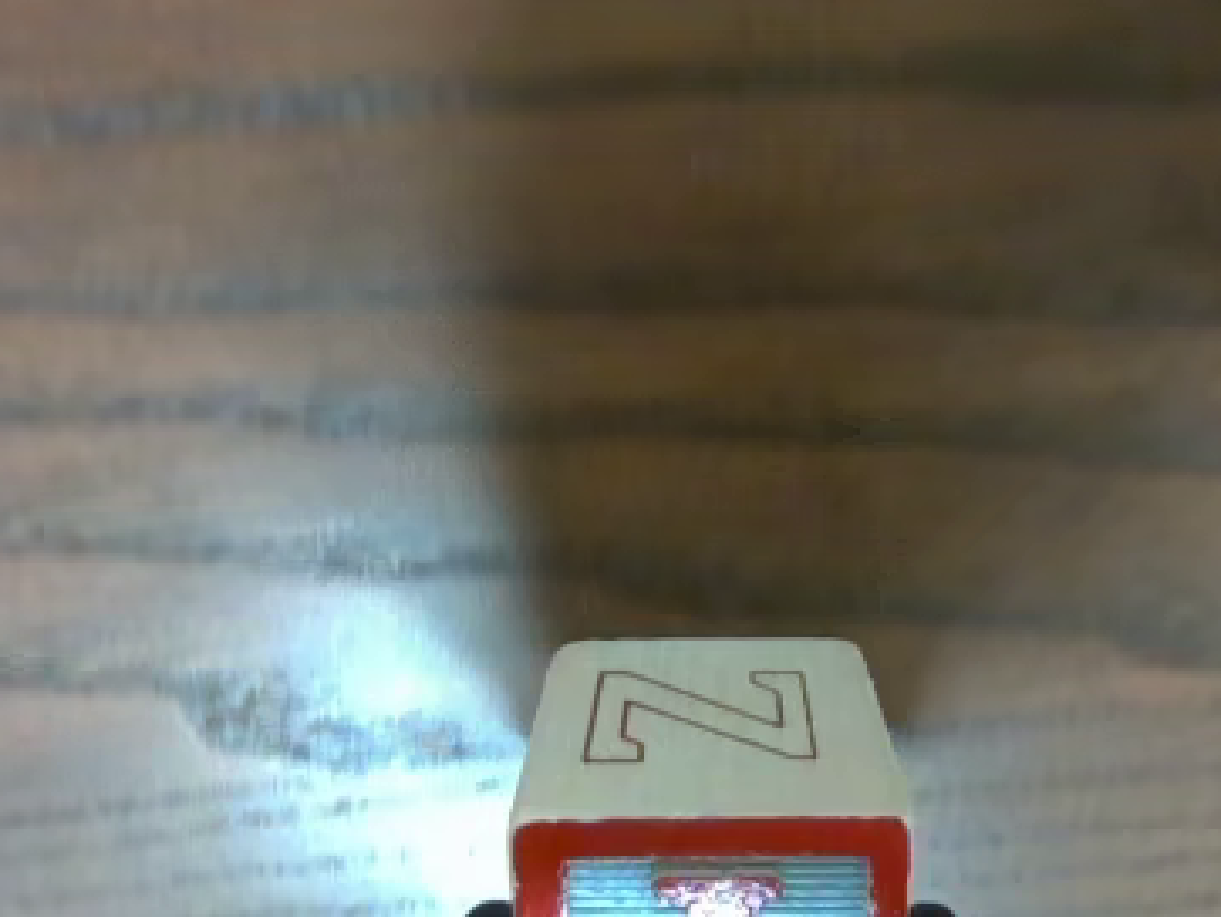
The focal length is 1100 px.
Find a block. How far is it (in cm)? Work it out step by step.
Pixel: (710, 810)
Endpoints: (514, 878), (905, 878)
Size in pixels = 905 - 514 = 391 px
Physical size ~ 2.8 cm
Distance = focal length * physical size / size in pixels = 1100 * 2.8 / 391 = 7.9 cm
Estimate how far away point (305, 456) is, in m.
0.10
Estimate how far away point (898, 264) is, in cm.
9.3
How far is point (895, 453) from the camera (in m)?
0.10
